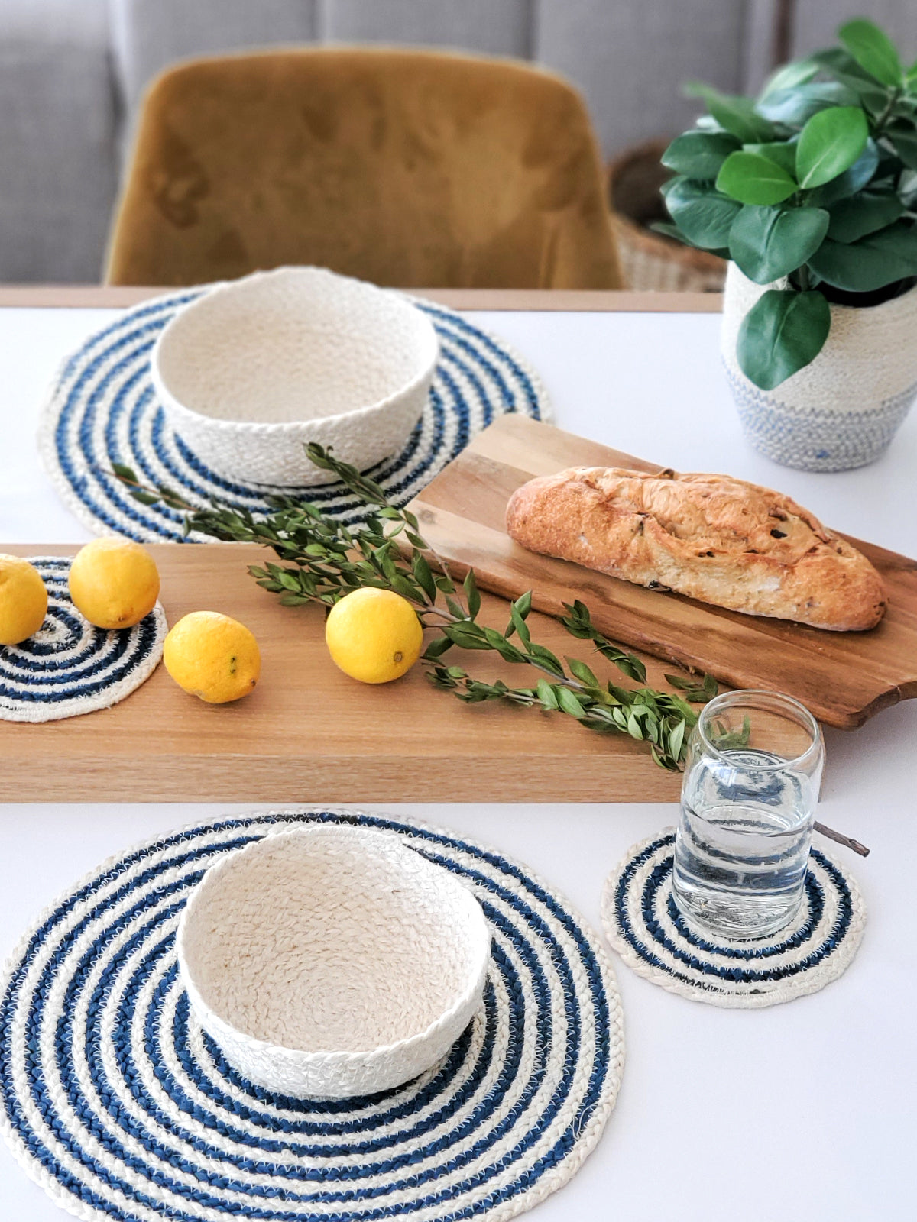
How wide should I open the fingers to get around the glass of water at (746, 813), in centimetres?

Just about 7.2 centimetres.

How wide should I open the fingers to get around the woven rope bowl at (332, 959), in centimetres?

Somewhere near 16.7 centimetres.

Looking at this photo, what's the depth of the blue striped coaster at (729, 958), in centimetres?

Around 119.6 centimetres.

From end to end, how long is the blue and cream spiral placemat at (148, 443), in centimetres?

That's around 37.3 centimetres.

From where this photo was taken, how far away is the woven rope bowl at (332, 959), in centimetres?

116.7 centimetres from the camera.

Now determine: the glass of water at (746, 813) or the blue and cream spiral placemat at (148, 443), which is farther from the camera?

That would be the blue and cream spiral placemat.

